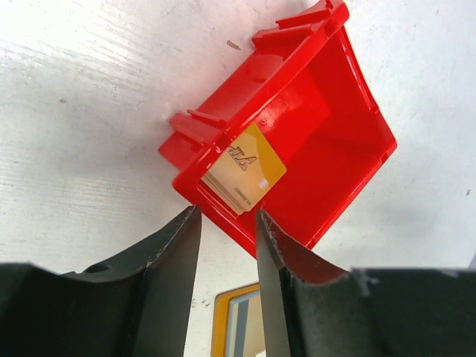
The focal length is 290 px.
Would advancing the gripper 10 centimeters along its pointing direction carry the fingertips beyond the point level with the gold card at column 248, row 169? Return a boolean.
Answer:
true
Looking at the frame, which way is the gold card from the red bin at column 301, row 87, up or down?
Answer:
down
Is the gripper located left or right of the gold card in the camera view?
Answer:
left
Should a helper move the red bin at column 301, row 87 left or right, as seen here, to put it in line with the gripper?
Answer:
left
